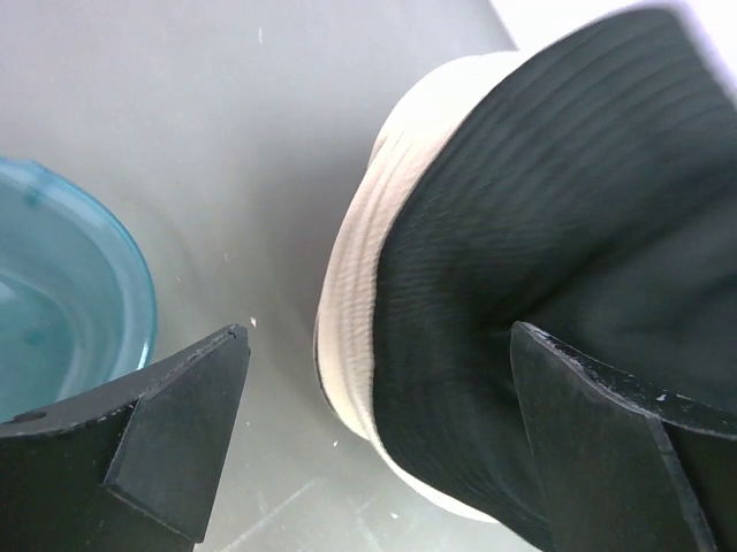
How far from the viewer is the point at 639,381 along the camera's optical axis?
0.311ft

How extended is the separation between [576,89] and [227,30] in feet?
1.143

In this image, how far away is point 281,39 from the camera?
419 millimetres

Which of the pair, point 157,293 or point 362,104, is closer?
point 157,293

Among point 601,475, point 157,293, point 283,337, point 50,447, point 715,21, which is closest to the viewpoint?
point 50,447

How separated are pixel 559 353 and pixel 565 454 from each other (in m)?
0.024

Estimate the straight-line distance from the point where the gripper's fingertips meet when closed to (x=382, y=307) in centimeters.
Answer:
4.0

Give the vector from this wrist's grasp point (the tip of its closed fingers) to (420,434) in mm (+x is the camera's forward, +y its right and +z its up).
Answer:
(48, 20, -50)

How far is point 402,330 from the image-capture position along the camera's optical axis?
0.617 feet

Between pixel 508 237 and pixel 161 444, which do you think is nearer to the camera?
pixel 161 444

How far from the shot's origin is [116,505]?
0.076 metres

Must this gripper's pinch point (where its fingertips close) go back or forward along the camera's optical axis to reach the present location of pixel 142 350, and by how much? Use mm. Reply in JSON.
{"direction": "forward", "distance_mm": 62}

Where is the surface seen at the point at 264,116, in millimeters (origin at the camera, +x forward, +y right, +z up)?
(385, -95, 138)

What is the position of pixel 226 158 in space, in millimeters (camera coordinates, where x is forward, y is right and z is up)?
(355, -117, 94)

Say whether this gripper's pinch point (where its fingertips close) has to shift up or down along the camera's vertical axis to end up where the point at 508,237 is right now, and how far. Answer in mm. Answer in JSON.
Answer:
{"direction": "up", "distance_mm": 34}

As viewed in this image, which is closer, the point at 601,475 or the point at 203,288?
the point at 601,475

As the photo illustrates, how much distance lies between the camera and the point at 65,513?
2.59 inches

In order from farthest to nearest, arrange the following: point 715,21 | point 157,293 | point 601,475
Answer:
point 715,21
point 157,293
point 601,475

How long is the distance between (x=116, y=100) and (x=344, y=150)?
7.31 inches

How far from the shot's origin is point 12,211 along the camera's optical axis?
21.8 cm

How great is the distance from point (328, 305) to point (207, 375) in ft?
0.382

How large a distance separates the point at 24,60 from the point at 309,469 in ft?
1.122

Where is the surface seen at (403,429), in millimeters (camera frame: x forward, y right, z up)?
(202, 13, -69)

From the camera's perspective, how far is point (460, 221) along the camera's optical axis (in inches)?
6.62

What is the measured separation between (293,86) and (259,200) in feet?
0.410

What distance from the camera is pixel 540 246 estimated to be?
166 mm

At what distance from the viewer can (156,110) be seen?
0.337 metres
